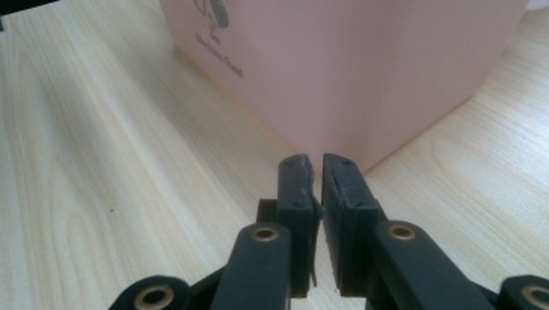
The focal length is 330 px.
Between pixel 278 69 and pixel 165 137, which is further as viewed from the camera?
pixel 165 137

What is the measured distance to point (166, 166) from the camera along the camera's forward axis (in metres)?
0.194

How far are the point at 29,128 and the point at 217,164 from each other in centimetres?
13.7

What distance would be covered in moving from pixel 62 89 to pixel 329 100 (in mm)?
215

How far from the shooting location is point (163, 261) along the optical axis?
0.155m

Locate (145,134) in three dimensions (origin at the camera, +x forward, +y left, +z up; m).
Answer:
(0.212, 0.082, 0.013)

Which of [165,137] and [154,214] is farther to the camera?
[165,137]

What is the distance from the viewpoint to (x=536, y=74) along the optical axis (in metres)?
0.231

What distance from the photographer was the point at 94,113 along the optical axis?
229 mm

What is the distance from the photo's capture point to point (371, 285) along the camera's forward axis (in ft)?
0.240

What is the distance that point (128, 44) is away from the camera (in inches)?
11.35

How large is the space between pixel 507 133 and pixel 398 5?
13.8 cm

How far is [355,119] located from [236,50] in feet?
0.263

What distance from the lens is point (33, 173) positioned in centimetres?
19.6

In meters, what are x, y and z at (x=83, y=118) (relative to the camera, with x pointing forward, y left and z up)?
(0.227, 0.130, 0.025)

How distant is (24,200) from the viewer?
7.21 inches

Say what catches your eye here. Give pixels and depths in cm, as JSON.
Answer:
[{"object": "pink box wall", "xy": [358, 56], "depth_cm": 12.0}]

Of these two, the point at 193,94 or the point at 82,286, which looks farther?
the point at 193,94
